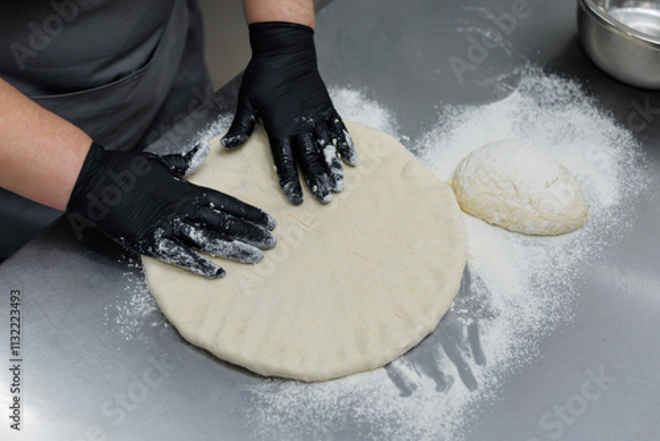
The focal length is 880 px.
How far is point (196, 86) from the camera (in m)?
1.133
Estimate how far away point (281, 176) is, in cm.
91.2
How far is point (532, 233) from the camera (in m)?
0.910
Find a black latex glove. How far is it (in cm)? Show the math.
Location: (168, 210)
Endpoints: (78, 176), (271, 247)
Size in pixels = √((271 − 78)² + (247 − 176)²) = 206 px
True size ≈ 20.0 cm
Distance from the camera = focal length × true size / size in pixels = 880 × 20.0 / 206 = 85.4 cm
